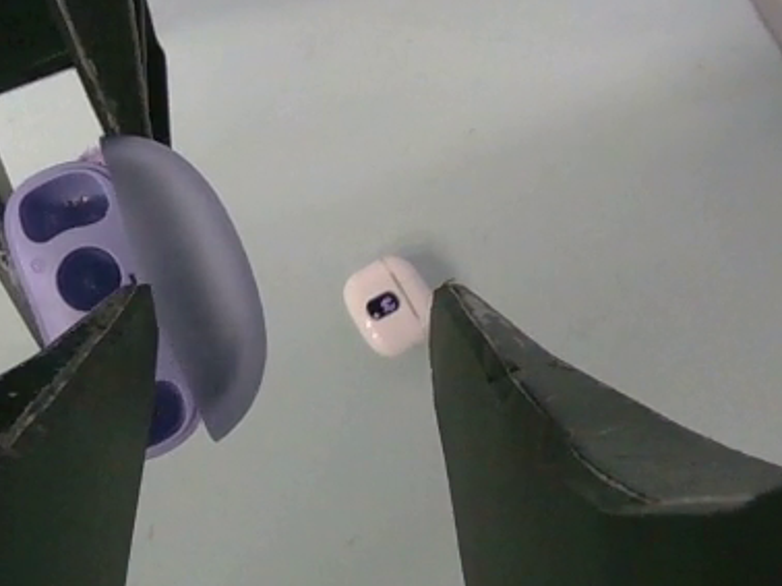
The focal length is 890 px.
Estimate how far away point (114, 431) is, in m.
0.11
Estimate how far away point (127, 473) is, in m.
0.12
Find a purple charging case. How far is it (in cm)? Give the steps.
Pixel: (116, 220)
Edge pixels: (78, 161), (216, 437)
Size in pixels = sqrt((216 - 78)^2 + (437 - 161)^2) = 309 px
Actual size ≈ 6.4 cm
Depth = focal length * actual size / size in pixels = 890 * 6.4 / 309 = 18.4 cm
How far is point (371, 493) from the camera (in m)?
0.48
